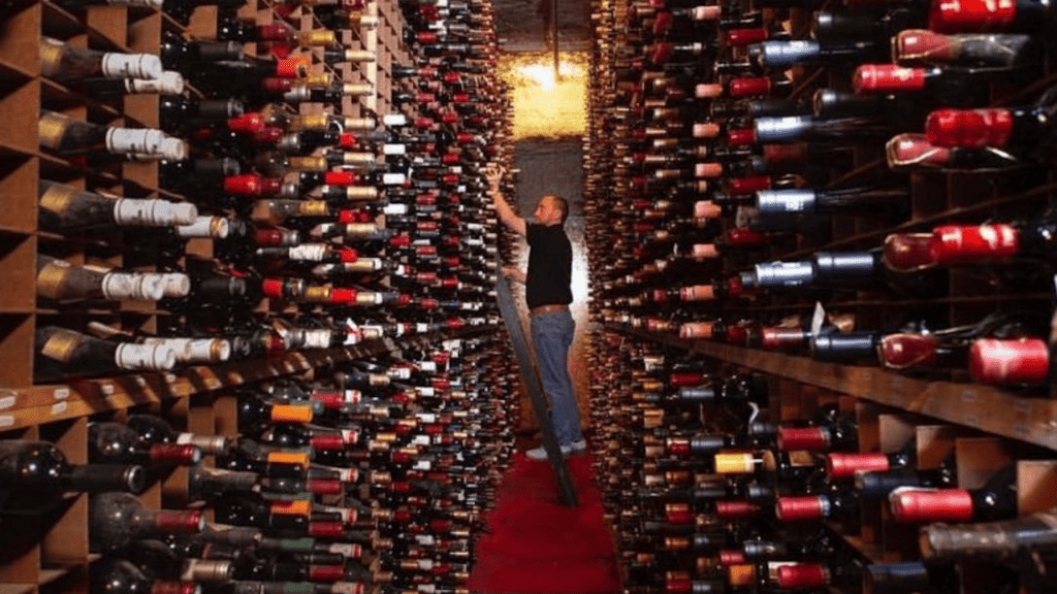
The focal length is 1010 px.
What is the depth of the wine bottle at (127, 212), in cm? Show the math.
Edges: (39, 198), (194, 222)
Real size ~ 20.3 cm
Size in the image = sqrt((194 - 39)**2 + (222 - 198)**2) = 157 px
Distance from the camera = focal length * real size / size in the image = 1010 * 20.3 / 157 = 130.6 cm
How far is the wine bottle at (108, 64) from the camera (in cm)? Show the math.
Edges: (40, 53), (162, 72)
Real size ~ 15.9 cm
Size in the image = sqrt((162 - 40)**2 + (72 - 53)**2) = 123 px
Distance from the camera = focal length * real size / size in the image = 1010 * 15.9 / 123 = 130.6 cm
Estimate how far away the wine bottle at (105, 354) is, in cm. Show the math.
Edges: (36, 354), (176, 354)
Real size ~ 17.8 cm
Size in the image = 176 - 36 = 140 px
Distance from the camera = focal length * real size / size in the image = 1010 * 17.8 / 140 = 128.4 cm
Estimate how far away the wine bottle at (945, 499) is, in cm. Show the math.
Edges: (892, 517), (1016, 489)
Real size ~ 12.0 cm
Size in the image = sqrt((1016 - 892)**2 + (517 - 489)**2) = 127 px
Distance from the camera = focal length * real size / size in the image = 1010 * 12.0 / 127 = 95.4 cm
